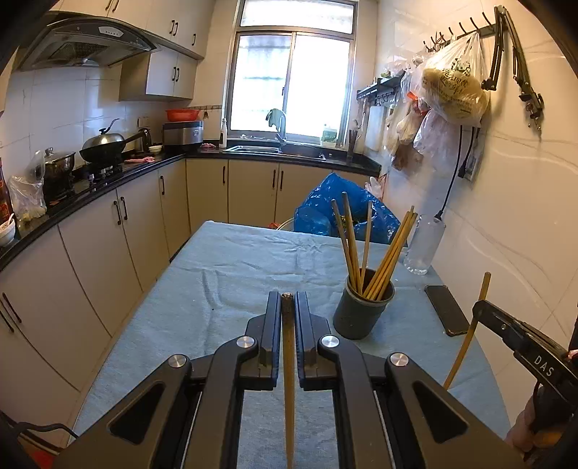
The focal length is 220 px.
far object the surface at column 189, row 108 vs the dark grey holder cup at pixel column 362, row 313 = the surface at column 189, row 108
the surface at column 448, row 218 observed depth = 64.6 centimeters
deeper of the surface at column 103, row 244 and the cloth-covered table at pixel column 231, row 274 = the surface at column 103, row 244
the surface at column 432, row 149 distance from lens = 62.1 centimeters
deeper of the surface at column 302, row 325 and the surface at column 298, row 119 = the surface at column 298, row 119
